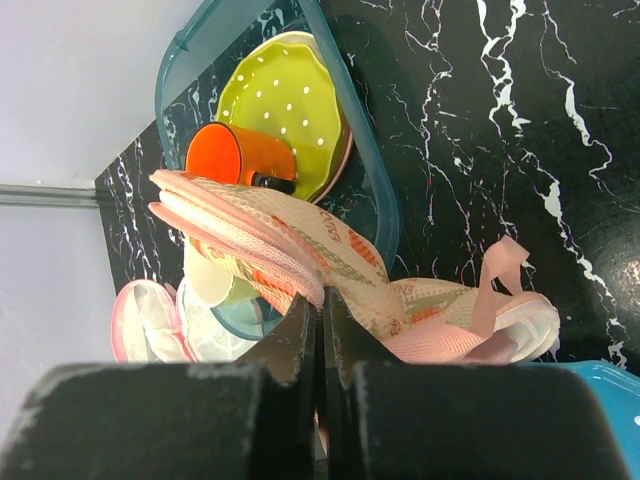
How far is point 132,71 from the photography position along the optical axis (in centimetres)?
51.7

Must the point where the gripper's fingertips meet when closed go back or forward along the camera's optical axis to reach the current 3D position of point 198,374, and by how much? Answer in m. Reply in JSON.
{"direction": "back", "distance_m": 0.116}

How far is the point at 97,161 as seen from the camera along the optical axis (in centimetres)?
70.6

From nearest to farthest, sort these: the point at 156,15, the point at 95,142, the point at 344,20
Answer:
the point at 344,20, the point at 156,15, the point at 95,142

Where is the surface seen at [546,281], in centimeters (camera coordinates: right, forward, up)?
(17.7, 30.9, -3.0)

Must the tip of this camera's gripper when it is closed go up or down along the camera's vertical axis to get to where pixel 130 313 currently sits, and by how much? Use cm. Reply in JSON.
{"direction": "down", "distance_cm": 8.2}

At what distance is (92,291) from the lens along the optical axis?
0.761 meters

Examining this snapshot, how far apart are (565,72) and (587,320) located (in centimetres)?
19.0

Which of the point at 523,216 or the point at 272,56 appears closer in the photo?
the point at 523,216

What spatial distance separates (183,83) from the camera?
547mm

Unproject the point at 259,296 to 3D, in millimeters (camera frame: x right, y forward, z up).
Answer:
(-68, 412, -55)

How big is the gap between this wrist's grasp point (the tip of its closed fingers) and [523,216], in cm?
23.9

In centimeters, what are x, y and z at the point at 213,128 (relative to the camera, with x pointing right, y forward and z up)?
(-10.7, 38.0, 11.3)

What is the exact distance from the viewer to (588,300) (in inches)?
11.52

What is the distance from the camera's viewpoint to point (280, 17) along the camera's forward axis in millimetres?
467

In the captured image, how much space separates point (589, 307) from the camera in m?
0.292

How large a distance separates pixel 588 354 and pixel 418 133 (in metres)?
0.231

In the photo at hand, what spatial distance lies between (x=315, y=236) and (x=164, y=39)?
0.454m

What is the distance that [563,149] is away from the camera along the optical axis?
0.299m

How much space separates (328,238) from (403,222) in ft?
0.756

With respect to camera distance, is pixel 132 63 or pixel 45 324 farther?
pixel 45 324

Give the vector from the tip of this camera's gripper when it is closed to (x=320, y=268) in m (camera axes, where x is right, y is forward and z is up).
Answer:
(0.001, -0.005, 0.010)

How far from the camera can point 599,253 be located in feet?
0.943

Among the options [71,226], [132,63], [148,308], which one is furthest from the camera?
[71,226]

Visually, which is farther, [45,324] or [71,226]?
[71,226]

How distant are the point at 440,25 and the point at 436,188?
148 mm
